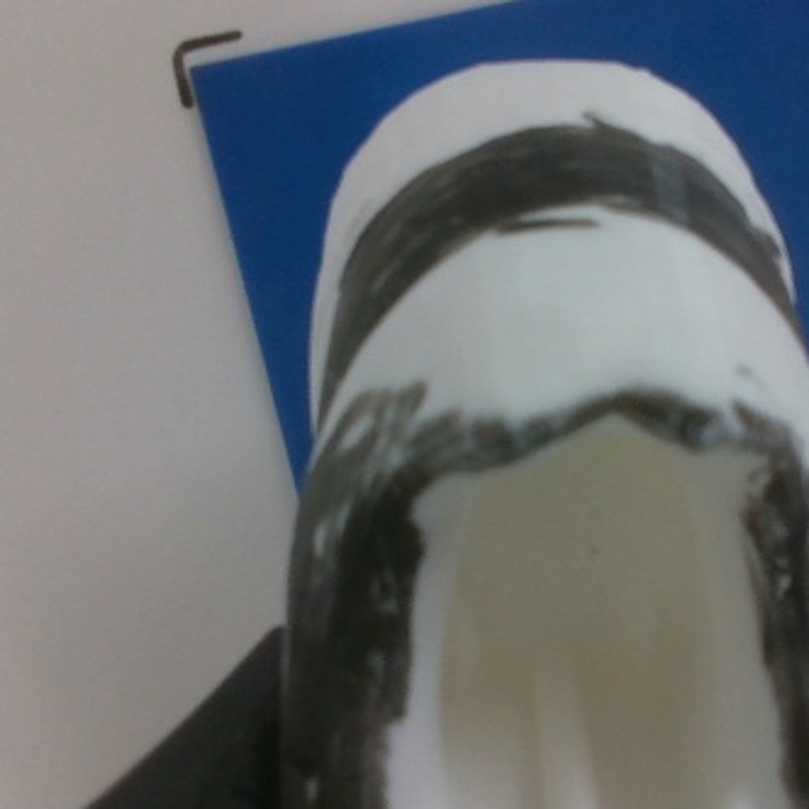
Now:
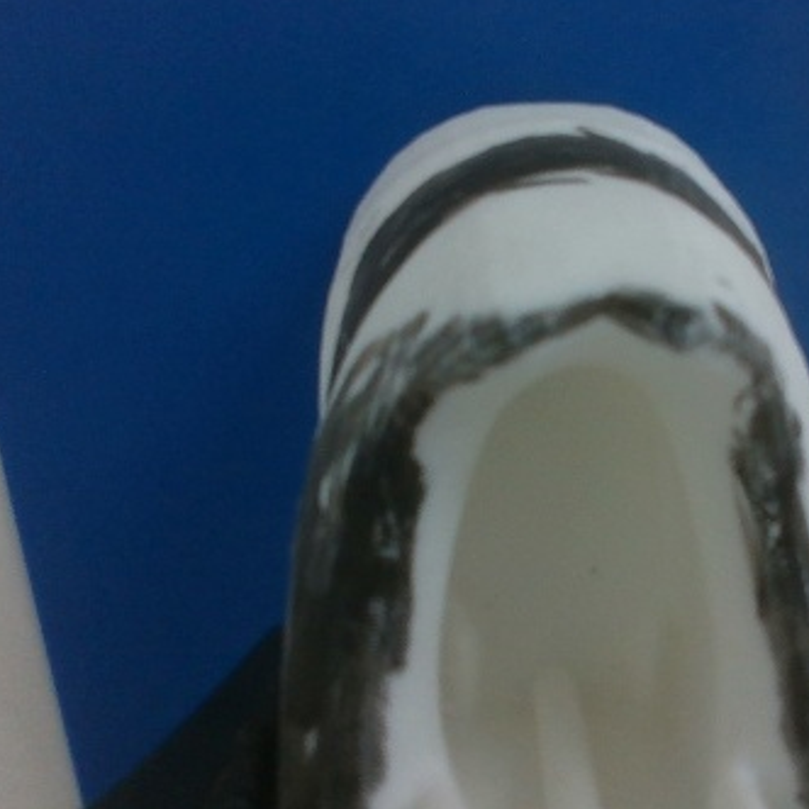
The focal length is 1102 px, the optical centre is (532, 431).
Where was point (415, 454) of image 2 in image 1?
moved
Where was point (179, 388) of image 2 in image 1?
hidden
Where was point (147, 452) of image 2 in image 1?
hidden
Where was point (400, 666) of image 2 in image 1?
moved
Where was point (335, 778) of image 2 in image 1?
on the gripper
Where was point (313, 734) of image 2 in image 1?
on the gripper
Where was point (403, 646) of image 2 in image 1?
moved
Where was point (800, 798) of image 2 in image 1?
moved
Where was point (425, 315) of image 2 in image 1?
moved
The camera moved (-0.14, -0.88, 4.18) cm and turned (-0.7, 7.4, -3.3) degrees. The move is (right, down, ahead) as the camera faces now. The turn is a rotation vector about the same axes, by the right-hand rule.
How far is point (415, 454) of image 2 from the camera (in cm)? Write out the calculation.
Same point in image 1: it moved, so can't triangulate
Depth ~ 8.4 cm
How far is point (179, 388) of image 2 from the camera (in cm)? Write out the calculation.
Same point in image 1: hidden, so can't triangulate
Depth ~ 13.6 cm
